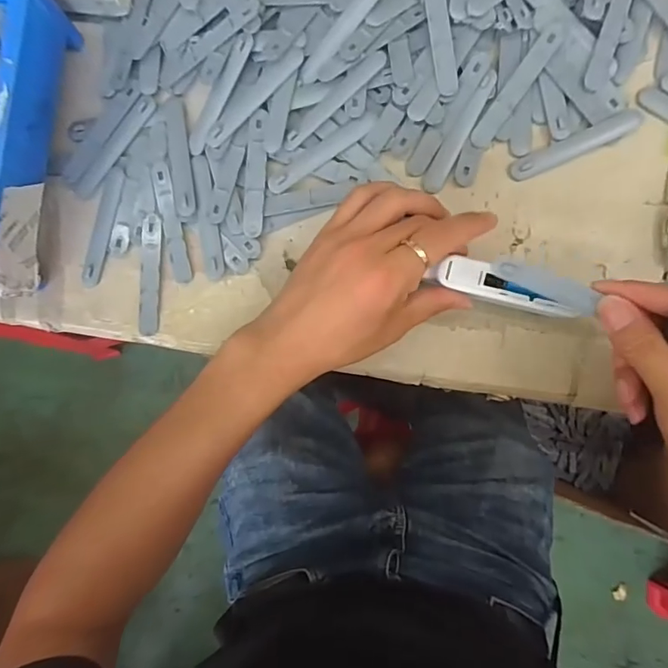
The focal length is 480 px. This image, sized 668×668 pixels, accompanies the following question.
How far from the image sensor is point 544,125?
14.47 inches

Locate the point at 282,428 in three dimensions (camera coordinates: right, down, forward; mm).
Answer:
(-60, 108, 546)

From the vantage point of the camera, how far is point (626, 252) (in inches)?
14.32

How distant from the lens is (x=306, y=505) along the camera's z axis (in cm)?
51.1

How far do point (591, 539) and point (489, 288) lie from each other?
94.8cm

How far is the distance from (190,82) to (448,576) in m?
0.497

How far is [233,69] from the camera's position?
367 millimetres

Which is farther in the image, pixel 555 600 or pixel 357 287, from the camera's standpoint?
pixel 555 600

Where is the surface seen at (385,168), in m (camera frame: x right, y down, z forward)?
(0.039, -0.127, 0.376)

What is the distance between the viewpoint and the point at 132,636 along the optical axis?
103.7cm

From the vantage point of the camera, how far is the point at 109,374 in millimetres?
1127

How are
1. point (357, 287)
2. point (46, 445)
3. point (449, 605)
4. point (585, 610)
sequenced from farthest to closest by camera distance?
point (46, 445) → point (585, 610) → point (449, 605) → point (357, 287)

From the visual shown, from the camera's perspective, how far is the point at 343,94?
36.5cm

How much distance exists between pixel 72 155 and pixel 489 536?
1.715 ft

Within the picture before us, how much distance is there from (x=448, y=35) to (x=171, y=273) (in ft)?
0.883

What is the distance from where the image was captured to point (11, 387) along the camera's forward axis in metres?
1.077

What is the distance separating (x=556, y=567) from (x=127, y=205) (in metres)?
1.126

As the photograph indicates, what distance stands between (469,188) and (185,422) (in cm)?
26.7

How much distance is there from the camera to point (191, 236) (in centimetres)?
37.8

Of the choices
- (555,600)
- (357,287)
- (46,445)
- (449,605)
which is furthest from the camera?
(46,445)

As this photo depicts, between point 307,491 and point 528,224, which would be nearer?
point 528,224

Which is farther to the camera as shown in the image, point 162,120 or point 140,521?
point 162,120

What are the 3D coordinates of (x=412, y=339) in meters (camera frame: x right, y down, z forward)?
(0.061, 0.005, 0.372)
